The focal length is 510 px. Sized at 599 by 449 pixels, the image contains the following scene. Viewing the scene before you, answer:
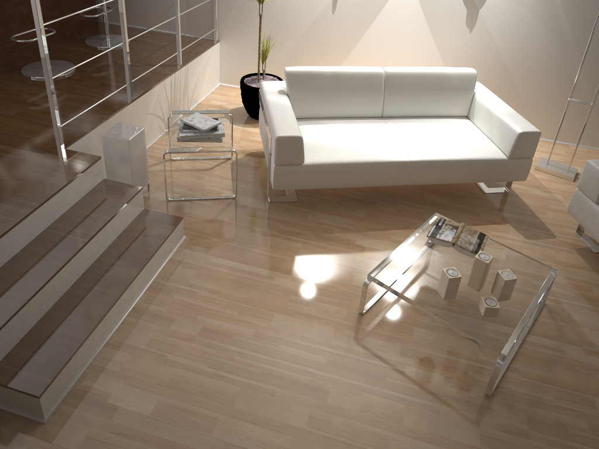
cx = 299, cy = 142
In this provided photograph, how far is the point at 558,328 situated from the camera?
2.63m

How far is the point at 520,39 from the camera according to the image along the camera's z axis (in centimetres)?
423

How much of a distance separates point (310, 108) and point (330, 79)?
25cm

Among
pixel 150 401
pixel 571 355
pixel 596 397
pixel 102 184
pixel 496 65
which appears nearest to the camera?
pixel 150 401

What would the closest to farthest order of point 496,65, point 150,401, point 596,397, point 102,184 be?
point 150,401, point 596,397, point 102,184, point 496,65

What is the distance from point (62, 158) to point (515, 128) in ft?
9.23

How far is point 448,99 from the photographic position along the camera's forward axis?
3.84m

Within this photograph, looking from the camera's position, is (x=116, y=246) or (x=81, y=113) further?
(x=81, y=113)

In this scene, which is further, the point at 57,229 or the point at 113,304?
the point at 57,229

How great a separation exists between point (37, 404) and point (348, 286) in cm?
154

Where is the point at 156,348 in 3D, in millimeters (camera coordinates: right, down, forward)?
(-659, 948, 2362)

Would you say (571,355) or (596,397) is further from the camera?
(571,355)

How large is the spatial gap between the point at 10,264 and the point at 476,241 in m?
2.31

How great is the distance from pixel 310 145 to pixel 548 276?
5.09 ft

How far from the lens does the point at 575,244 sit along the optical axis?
3.26m

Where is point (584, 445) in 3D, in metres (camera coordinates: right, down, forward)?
(1.16, 1.24, 2.09)

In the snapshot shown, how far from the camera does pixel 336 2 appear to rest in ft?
14.7

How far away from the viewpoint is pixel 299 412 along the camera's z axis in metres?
2.13

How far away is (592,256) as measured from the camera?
316cm

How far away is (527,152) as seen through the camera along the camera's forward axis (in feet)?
11.2

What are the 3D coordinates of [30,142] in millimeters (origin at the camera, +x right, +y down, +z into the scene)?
(-1589, 2, 3022)

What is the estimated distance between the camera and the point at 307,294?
8.92ft

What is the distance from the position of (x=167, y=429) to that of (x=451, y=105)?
112 inches
